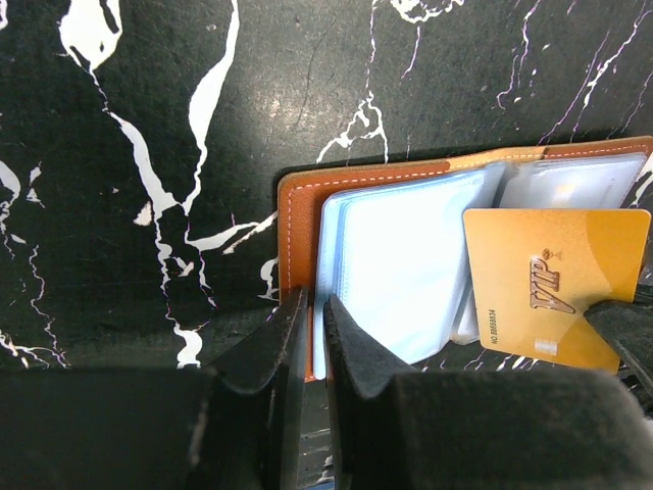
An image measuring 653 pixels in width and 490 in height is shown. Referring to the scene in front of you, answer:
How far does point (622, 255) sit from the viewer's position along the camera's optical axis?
0.128m

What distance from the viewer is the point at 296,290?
14.0 centimetres

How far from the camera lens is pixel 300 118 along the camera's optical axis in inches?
4.41

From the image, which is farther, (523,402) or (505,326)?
(505,326)

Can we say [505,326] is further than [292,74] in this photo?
Yes

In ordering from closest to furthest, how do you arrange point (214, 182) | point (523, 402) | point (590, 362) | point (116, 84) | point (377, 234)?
point (523, 402)
point (116, 84)
point (214, 182)
point (377, 234)
point (590, 362)

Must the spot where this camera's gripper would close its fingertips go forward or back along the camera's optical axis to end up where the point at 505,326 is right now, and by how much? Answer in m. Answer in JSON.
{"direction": "forward", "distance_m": 0.023}

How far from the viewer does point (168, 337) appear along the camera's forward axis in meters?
0.143

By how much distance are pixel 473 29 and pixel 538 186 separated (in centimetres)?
6.3

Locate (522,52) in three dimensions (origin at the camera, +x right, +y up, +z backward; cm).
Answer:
(6.4, 6.1, -12.4)

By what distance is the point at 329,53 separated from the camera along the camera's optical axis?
0.104m

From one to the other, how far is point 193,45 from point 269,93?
0.85 inches

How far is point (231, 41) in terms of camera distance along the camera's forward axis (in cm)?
9.5

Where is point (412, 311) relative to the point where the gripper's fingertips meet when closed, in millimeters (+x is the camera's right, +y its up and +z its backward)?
(40, -8, -16)

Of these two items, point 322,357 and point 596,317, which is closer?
point 596,317

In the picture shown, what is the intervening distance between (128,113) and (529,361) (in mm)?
271

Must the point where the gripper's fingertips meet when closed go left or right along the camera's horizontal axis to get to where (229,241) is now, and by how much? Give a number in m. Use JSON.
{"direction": "left", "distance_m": 0.027}

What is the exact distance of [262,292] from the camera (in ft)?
0.477

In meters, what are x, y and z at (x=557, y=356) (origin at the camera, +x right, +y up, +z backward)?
(0.100, -0.046, -0.166)

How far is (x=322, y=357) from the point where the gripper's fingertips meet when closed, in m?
0.037

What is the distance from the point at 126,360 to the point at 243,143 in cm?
9.0

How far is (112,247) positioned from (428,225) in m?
0.103

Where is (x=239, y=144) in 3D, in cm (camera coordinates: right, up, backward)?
(-2.2, 2.8, -11.0)

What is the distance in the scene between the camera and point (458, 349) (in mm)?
220

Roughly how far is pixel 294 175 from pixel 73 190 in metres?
0.059

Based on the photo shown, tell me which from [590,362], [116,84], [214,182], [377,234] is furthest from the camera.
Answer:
[590,362]

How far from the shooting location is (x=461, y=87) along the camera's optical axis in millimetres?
124
